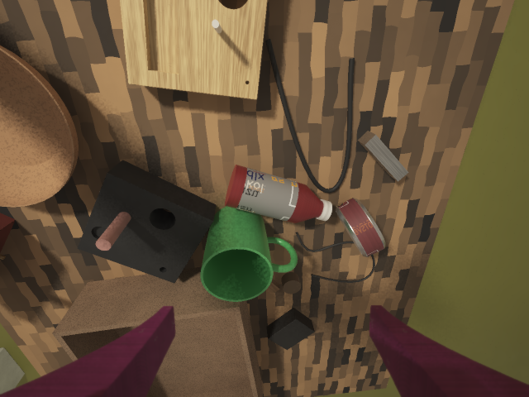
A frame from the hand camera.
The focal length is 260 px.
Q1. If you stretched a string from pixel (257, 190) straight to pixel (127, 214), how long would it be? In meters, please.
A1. 0.170

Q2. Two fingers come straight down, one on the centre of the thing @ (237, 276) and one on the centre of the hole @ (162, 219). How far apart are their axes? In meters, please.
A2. 0.110

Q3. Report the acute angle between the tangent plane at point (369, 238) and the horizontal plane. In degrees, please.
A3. 14

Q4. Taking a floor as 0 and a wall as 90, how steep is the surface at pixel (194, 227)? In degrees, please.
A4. 0

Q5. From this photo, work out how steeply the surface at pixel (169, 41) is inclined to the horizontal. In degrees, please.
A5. 0

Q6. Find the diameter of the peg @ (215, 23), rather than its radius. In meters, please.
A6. 0.006

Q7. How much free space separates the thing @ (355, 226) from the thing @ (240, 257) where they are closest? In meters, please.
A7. 0.080

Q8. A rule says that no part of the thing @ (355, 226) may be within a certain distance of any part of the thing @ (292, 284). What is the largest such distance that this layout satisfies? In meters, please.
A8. 0.120

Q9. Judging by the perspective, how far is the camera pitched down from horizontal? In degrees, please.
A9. 62

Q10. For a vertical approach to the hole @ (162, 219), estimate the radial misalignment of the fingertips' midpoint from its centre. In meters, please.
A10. 0.147

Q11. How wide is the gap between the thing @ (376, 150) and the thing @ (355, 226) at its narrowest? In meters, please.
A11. 0.057

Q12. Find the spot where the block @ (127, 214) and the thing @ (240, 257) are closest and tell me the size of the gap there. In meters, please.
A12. 0.005

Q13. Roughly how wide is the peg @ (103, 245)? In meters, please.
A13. 0.016

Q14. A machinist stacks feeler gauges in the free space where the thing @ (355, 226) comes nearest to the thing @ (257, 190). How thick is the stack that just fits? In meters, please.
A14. 0.011

